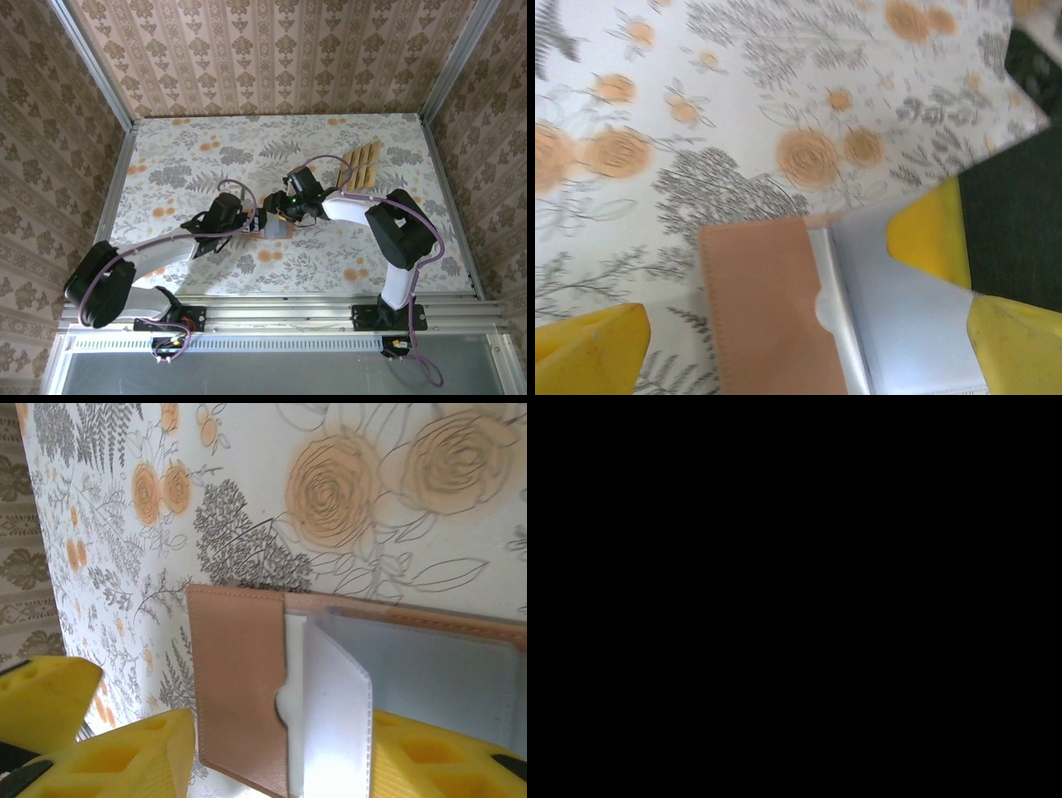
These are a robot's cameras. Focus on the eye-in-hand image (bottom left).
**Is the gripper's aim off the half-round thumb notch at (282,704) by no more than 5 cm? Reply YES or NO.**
YES.

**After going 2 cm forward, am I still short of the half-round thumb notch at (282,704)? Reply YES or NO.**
YES.

